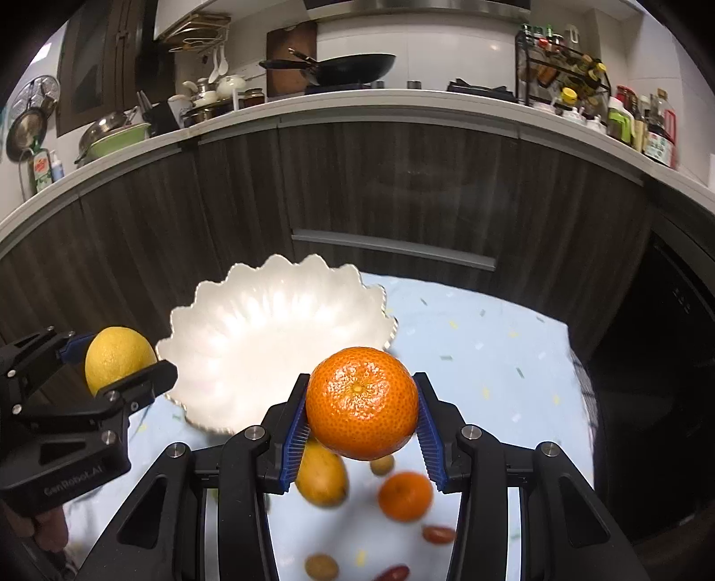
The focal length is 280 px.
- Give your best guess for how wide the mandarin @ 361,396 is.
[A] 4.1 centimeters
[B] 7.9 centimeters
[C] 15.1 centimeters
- A
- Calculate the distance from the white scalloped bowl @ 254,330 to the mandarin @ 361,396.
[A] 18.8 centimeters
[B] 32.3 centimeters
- B
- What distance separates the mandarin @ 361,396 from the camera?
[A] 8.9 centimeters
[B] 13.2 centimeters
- A
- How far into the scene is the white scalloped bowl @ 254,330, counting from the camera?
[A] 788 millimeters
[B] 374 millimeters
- B
